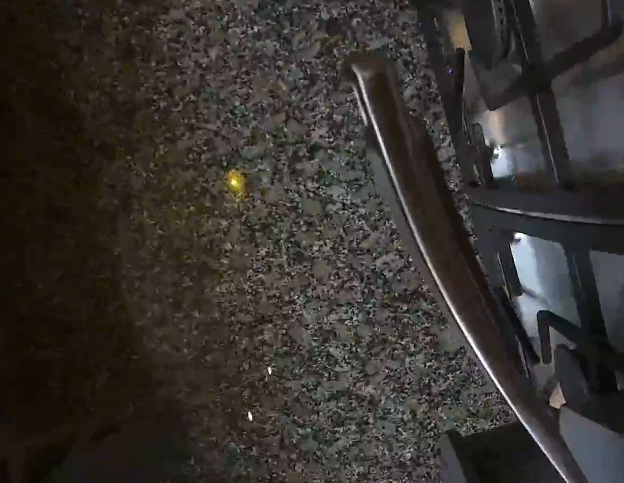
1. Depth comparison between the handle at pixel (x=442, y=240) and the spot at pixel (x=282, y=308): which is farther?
I think the spot at pixel (x=282, y=308).
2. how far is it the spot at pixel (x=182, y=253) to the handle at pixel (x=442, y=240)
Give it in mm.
I get 506 millimetres.
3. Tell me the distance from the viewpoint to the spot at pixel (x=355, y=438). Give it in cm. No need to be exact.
It's 63 centimetres away.
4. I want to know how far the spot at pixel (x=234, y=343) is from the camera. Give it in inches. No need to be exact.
It's roughly 25 inches from the lens.
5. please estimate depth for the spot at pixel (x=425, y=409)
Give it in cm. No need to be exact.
Around 62 centimetres.
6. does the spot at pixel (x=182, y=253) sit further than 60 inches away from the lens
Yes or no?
No.
